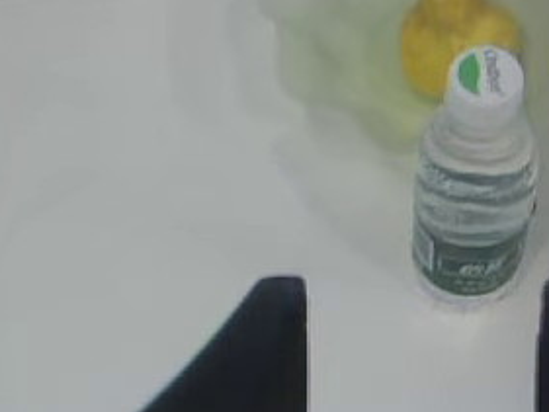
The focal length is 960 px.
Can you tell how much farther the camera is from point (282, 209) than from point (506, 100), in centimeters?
19.2cm
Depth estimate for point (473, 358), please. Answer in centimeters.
50.6cm
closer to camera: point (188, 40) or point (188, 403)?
point (188, 403)
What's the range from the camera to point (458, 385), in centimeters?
50.0cm
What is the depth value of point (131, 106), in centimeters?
61.5cm
